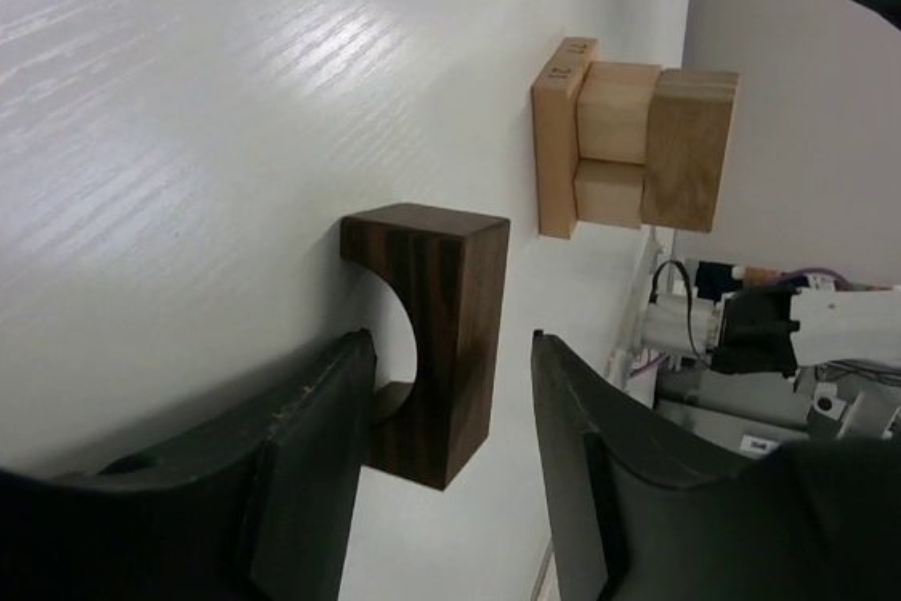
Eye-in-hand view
If you were aiming the camera, would you swing it right or left to put the wood block tower at x=630, y=138 dead centre?
[A] left
[B] right
Answer: [B] right
If I poke the wood block tower at x=630, y=138 on its left side, will it slide toward the centre of the photo?
[A] yes
[B] no
Answer: [B] no
If the camera pans right, will the tan cube at x=616, y=95 drift toward the middle of the frame?
[A] no
[B] yes
Answer: [B] yes
Poking the tan cube at x=616, y=95 so it moves away from the image's vertical centre line: left or right side?
[A] right
[B] left
Answer: [B] left
